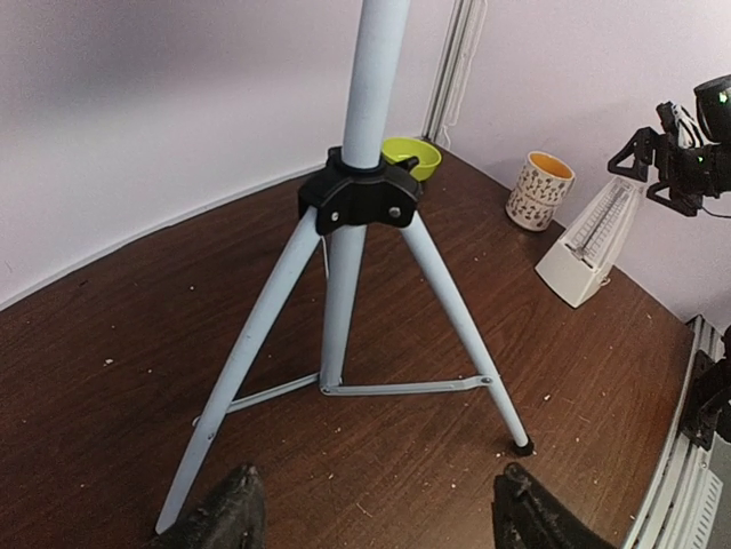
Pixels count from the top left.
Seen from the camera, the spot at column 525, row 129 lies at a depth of 71.6 cm.
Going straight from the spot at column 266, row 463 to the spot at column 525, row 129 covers 75.3 cm.
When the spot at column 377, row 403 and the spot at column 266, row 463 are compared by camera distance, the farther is the spot at column 377, row 403.
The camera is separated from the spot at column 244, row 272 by 47.5 cm.
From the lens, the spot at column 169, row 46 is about 37.0 cm away.
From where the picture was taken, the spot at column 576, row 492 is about 33.6 cm away.
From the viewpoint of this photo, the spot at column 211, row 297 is 43.9 cm away.
